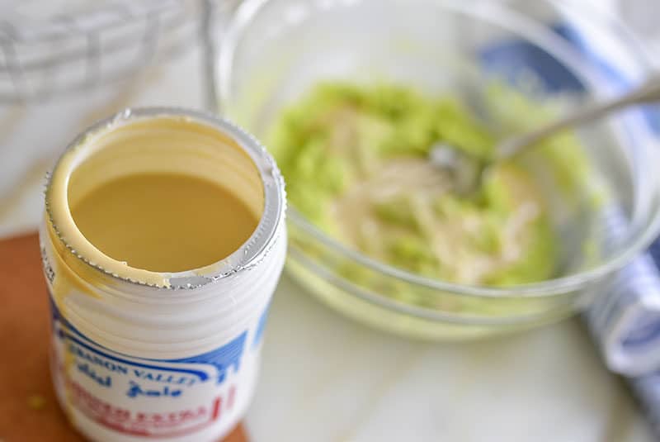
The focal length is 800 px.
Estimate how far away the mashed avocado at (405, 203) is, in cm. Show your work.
Edge pixels: (269, 142), (553, 236)
True size ≈ 24.0 cm
Size in the image = sqrt((553 - 269)^2 + (236 - 142)^2) = 299 px
Distance = focal length * true size / size in the image = 800 * 24.0 / 299 = 64.2 cm
